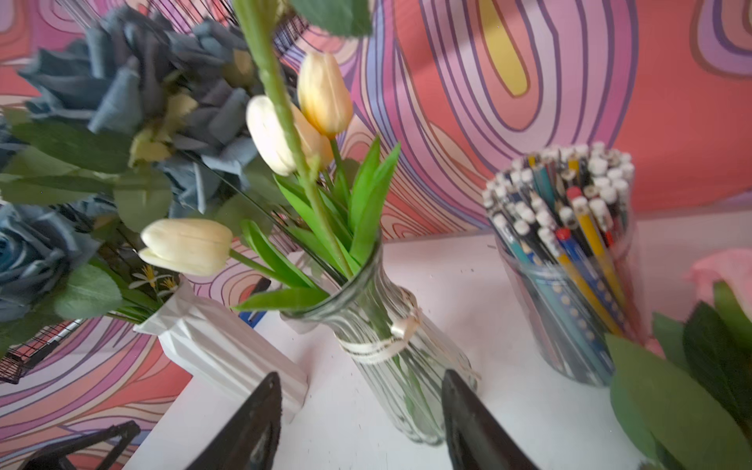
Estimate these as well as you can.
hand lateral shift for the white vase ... Left 197 mm
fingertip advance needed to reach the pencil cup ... 90 mm
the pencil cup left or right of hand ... Right
